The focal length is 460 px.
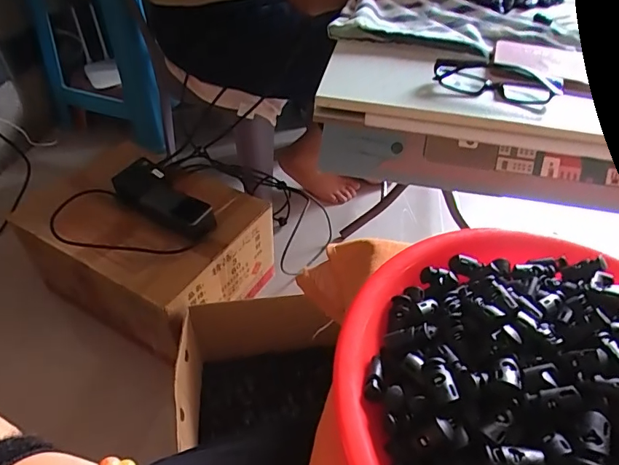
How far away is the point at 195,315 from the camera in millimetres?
736

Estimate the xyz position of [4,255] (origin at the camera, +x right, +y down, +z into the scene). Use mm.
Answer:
(-674, 51, 1023)

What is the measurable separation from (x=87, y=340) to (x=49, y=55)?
0.69m

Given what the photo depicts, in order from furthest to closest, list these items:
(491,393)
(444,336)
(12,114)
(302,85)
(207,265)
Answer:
1. (12,114)
2. (302,85)
3. (207,265)
4. (444,336)
5. (491,393)

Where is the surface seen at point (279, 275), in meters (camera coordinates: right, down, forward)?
(-0.064, 0.091, 0.975)

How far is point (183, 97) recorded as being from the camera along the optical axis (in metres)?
0.97

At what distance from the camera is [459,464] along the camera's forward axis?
230 mm

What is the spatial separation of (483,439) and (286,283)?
2.526 ft

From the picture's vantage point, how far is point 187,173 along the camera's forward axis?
3.039ft

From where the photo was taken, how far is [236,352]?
0.81 metres

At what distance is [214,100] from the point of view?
3.063 ft

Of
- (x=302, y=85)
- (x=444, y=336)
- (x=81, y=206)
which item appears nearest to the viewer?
(x=444, y=336)

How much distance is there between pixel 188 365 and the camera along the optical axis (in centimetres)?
69.4

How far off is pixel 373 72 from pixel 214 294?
1.415 feet

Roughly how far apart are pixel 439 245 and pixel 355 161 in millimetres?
311

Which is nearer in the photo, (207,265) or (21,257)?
(207,265)

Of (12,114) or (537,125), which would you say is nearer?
(537,125)

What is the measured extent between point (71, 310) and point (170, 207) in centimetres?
54.0

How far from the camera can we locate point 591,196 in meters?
0.60

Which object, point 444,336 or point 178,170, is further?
point 178,170

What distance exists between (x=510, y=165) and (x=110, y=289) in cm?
62.0

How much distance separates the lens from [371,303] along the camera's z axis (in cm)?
30.6

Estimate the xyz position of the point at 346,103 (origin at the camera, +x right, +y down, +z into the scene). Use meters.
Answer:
(0.040, -0.140, 0.502)
